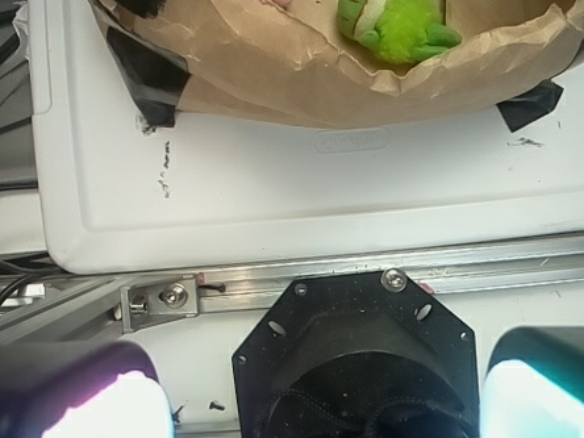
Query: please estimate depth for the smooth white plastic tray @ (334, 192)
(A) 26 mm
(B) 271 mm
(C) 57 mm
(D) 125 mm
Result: (B) 271 mm
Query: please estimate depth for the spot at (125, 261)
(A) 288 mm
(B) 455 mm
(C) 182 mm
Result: (A) 288 mm
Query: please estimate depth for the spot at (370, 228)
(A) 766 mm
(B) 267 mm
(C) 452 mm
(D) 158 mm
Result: (B) 267 mm
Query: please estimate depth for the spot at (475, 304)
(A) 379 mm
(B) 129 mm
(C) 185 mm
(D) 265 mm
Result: (D) 265 mm
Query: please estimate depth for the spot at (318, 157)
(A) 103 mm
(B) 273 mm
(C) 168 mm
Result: (B) 273 mm
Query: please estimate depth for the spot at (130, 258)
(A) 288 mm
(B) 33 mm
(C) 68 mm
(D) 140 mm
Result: (A) 288 mm
